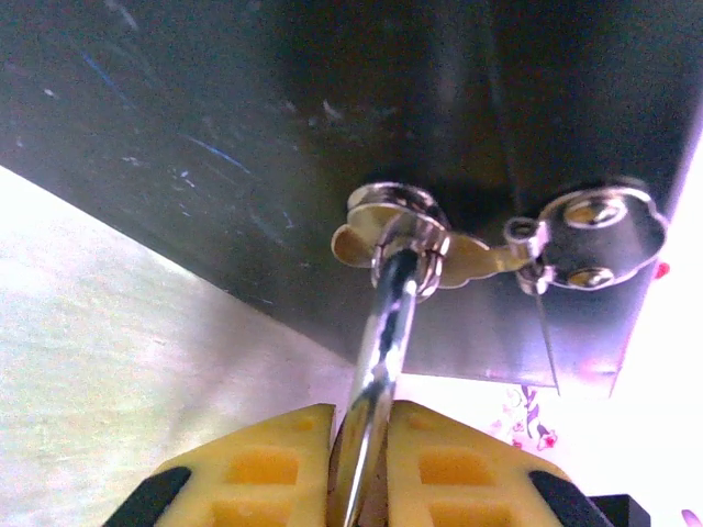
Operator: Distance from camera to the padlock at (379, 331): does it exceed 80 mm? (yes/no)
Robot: No.
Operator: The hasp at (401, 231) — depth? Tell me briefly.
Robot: Approximately 59 mm.
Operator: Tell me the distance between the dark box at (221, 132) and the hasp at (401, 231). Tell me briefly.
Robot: My estimate is 26 mm.
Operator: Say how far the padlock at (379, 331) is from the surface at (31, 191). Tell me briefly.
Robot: That's roughly 59 mm.
